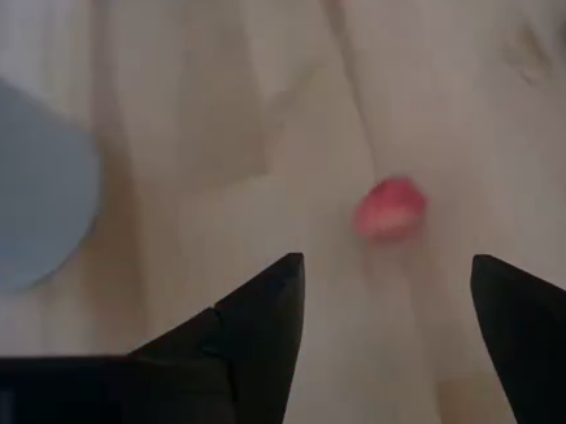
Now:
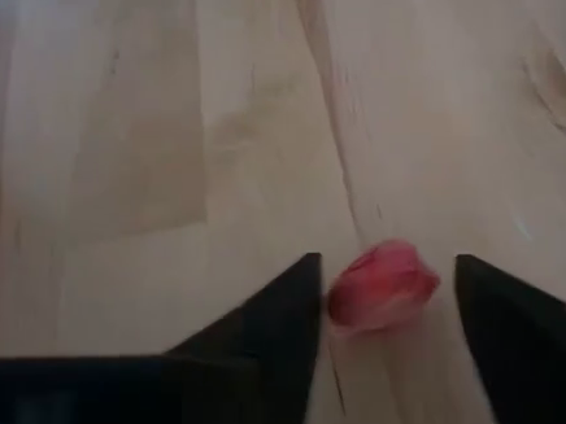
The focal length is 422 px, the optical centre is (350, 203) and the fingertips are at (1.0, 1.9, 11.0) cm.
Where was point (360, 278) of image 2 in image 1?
[373, 203]
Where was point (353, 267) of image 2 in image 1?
[369, 196]
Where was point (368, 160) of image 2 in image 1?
[381, 118]
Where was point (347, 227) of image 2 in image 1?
[367, 168]
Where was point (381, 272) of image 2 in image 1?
[387, 198]
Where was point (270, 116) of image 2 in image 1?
[307, 91]
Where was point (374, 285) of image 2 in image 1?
[383, 207]
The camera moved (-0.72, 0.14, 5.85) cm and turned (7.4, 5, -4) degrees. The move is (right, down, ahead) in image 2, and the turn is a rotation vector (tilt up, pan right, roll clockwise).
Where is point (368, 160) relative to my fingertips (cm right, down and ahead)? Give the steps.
In image 1: (381, 118)
Lens distortion: small
Without the rotation = (381, 118) rotated by (-7.4, -5, 4) degrees = (348, 175)
Parallax in x = 348 - 368 = -20 px
Pixels from centre = 348 - 350 = -2 px
Depth = (focal length * move right - pixels from centre * move ahead) / parallax = (422 * (-0.72) - (-2) * 5.85) / (-20) = (-303.84 - (-11.7)) / (-20) = -292.14 / (-20) = 14.6 cm
Right of the camera = (x - centre x) * depth / focal length = (368 - 350) * 14.6 / 422 = 0.6 cm
Down from the camera = (y - centre y) * depth / focal length = (160 - 203) * 14.6 / 422 = -1.5 cm
Offset = (right, down, depth) - fingertips = (0.6, -1.5, 14.6) - (1.0, 1.9, 11.0) = (-0.4, -3.4, 3.6) cm
Would the fingertips close on that exact spot? no
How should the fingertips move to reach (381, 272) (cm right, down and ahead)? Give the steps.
In image 1: (387, 198)
Lens distortion: small
Without the rotation = (387, 198) rotated by (-7.4, -5, 4) degrees = (349, 254)
Parallax in x = 349 - 381 = -32 px
Pixels from centre = 349 - 350 = -1 px
Depth = (focal length * move right - pixels from centre * move ahead) / parallax = (422 * (-0.72) - (-1) * 5.85) / (-32) = (-303.84 - (-5.85)) / (-32) = -297.99 / (-32) = 9.3 cm
Right of the camera = (x - centre x) * depth / focal length = (381 - 350) * 9.3 / 422 = 0.7 cm
Down from the camera = (y - centre y) * depth / focal length = (272 - 203) * 9.3 / 422 = 1.5 cm
Offset = (right, down, depth) - fingertips = (0.7, 1.5, 9.3) - (1.0, 1.9, 11.0) = (-0.3, -0.4, -1.7) cm
Would the fingertips close on that exact spot? yes
